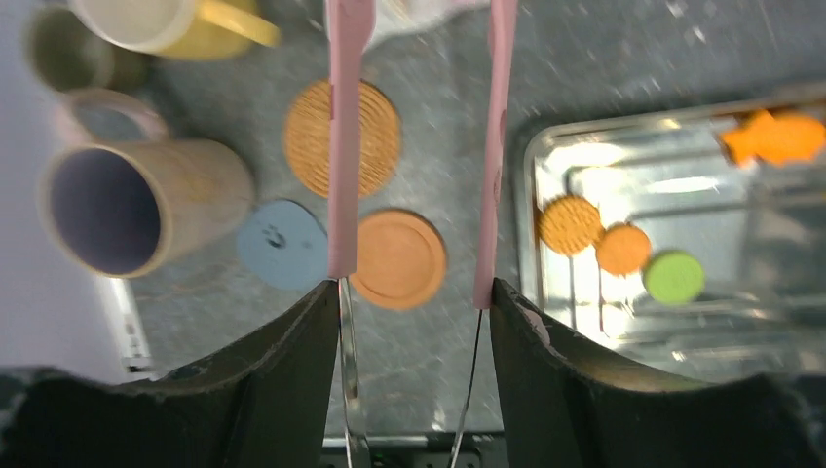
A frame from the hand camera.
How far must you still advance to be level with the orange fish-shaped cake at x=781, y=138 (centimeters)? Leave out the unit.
16.0
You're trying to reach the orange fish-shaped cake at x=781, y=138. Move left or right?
right
